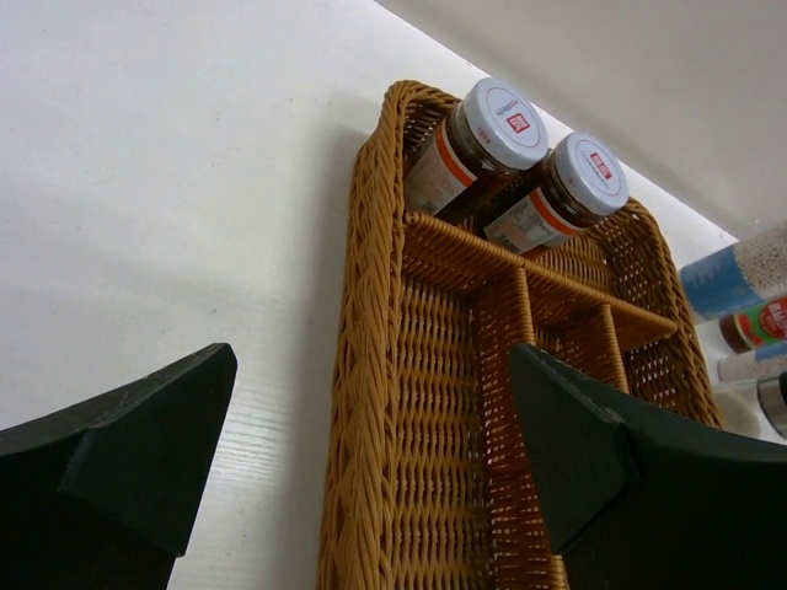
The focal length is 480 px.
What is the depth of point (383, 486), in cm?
19.9
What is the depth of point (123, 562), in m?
0.09
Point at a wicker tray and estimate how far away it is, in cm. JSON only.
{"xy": [433, 498], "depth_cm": 26.8}
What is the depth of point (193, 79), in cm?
31.3
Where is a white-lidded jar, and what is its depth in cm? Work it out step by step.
Pixel: (490, 140)
Endpoints: (438, 126), (503, 187)
Size in the image = √((503 − 438)² + (187 − 126)²) = 89 px
Physical size ≈ 5.7 cm
Depth = focal length × physical size / size in the image = 480 × 5.7 / 89 = 30.7 cm
